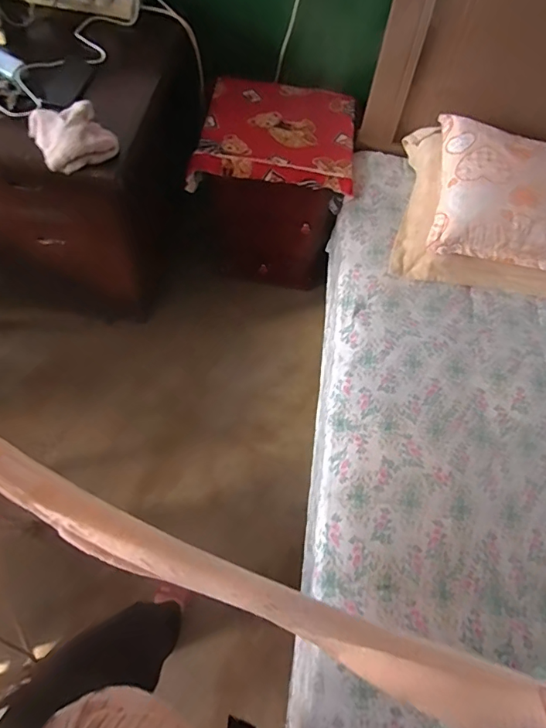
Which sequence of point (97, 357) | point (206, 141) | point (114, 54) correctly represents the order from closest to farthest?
point (114, 54) < point (206, 141) < point (97, 357)

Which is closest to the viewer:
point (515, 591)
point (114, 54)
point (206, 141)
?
point (515, 591)

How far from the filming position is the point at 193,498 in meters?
1.353

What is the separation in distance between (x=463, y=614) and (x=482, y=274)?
773 millimetres

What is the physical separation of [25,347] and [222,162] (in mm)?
928

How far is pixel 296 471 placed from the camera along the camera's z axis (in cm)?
136.4

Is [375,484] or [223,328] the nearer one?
[375,484]

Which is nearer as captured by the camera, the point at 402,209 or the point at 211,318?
the point at 402,209

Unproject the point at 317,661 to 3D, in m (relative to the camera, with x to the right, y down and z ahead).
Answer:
(0.073, 0.493, 0.760)

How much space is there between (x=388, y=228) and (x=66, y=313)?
41.02 inches

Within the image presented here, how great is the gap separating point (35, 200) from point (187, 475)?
2.752ft

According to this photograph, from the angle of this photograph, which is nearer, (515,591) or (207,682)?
(515,591)

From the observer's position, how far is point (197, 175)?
1.281 m

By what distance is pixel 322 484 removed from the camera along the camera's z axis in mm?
911

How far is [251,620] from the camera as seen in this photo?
120.2 cm

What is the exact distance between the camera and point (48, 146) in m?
0.854

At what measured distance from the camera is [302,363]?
1.517 metres

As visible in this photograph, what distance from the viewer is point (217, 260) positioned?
1.497m

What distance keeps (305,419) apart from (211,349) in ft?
1.310

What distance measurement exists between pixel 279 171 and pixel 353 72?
0.407 meters

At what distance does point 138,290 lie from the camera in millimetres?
1467

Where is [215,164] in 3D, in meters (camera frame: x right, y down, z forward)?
(-0.151, -0.523, 1.202)

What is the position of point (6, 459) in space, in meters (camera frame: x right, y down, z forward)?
(-0.232, 0.083, 0.399)
